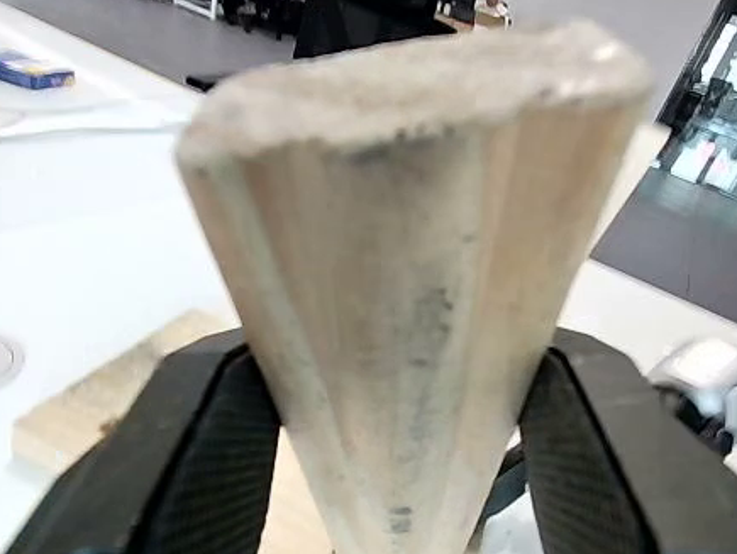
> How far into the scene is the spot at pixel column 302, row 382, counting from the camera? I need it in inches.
2.9 inches
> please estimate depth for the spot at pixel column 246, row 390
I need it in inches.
3.0 inches
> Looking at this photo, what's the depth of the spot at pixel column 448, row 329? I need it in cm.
6.3 centimetres
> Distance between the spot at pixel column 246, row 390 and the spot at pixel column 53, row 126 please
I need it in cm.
70.9 centimetres
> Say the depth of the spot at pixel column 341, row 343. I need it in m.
0.065 metres
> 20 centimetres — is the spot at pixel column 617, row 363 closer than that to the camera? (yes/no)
yes
